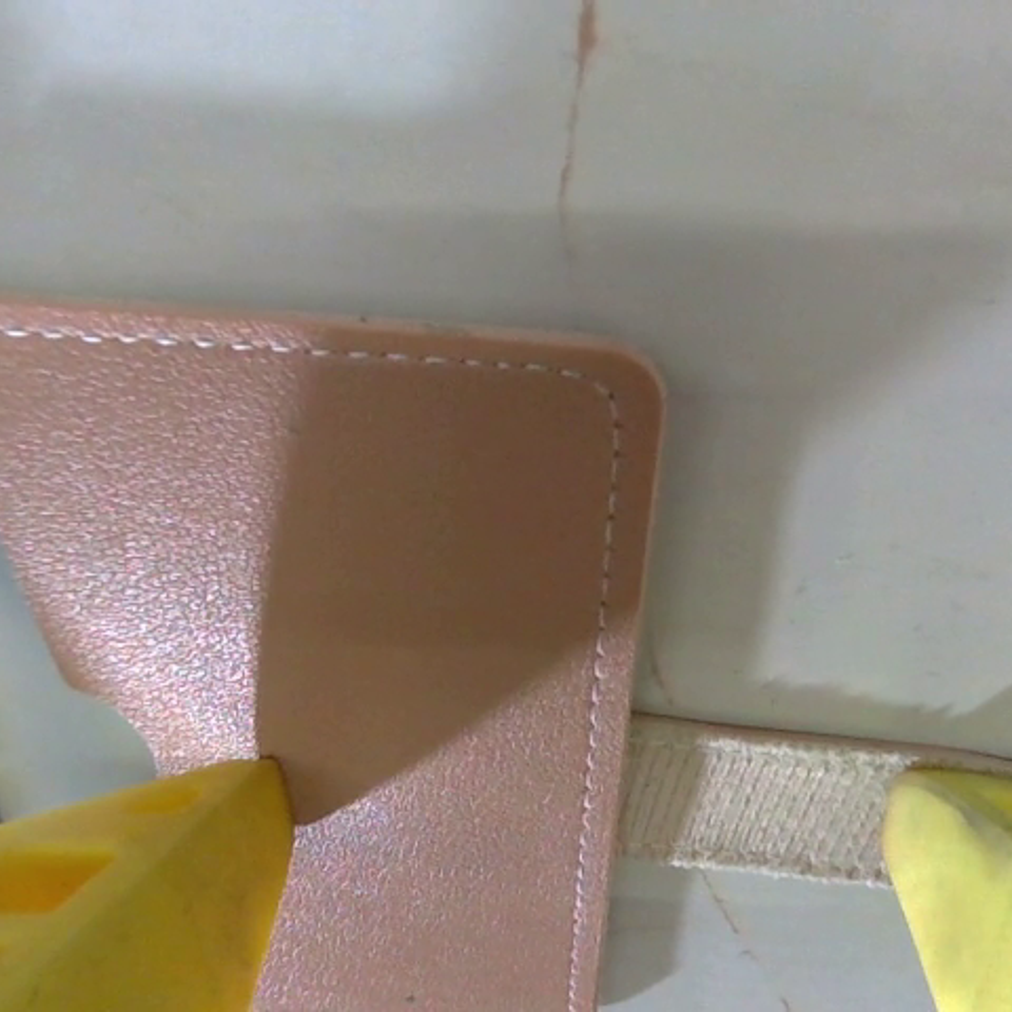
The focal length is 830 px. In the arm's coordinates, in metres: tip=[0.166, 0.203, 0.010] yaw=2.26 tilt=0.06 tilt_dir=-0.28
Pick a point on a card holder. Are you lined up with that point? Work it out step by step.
Card holder: pixel (338, 549)
Where the gripper would land: (598, 802)
Offset right in the image ~ -0.023 m
Offset up in the image ~ 0.036 m
Image right, in the arm's axes = (cos(yaw), sin(yaw)) = (cos(2.26), sin(2.26)) = (-0.636, 0.772)
Image up, in the arm's axes = (-sin(yaw), cos(yaw)) = (-0.772, -0.636)
Move = offset right * image right + offset up * image up = -0.023 * (-0.636, 0.772) + 0.036 * (-0.772, -0.636) = (-0.013, -0.041) m
New position = tip + move = (0.166, 0.203) + (-0.013, -0.041) = (0.153, 0.162) m
Length of the move = sqrt((-0.013)**2 + (-0.041)**2) = 0.043 m
Lined up (within 0.02 m)? 0.043 >= 0.02, so no
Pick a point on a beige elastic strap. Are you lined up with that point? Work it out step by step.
Beige elastic strap: pixel (760, 802)
Where the gripper would land: (598, 802)
Offset right in the image ~ 0.018 m
Offset up in the image ~ 0.003 m
Image right, in the arm's axes = (cos(yaw), sin(yaw)) = (cos(2.26), sin(2.26)) = (-0.636, 0.772)
Image up, in the arm's axes = (-sin(yaw), cos(yaw)) = (-0.772, -0.636)
Move = offset right * image right + offset up * image up = 0.018 * (-0.636, 0.772) + 0.003 * (-0.772, -0.636) = (-0.014, 0.012) m
New position = tip + move = (0.166, 0.203) + (-0.014, 0.012) = (0.152, 0.215) m
Length of the move = sqrt((-0.014)**2 + 0.012**2) = 0.018 m
Lined up (within 0.02 m)? 0.018 < 0.02, so yes
